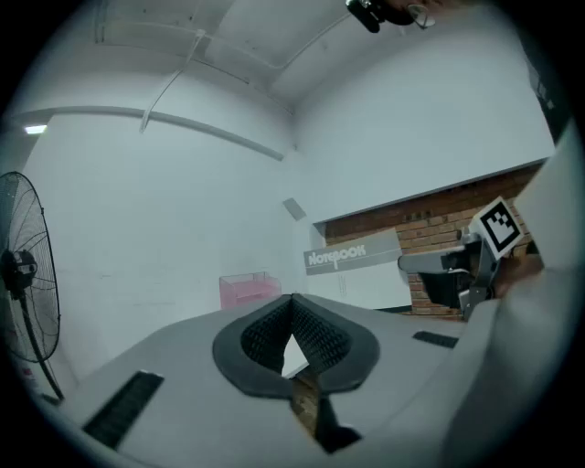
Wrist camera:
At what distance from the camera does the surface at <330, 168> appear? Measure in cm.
about 107 cm
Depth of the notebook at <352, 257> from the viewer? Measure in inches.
about 10 in
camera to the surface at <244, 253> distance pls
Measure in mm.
about 923 mm
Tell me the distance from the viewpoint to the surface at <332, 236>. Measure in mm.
about 1218 mm
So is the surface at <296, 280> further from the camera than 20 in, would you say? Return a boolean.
true
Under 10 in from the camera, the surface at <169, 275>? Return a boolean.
false
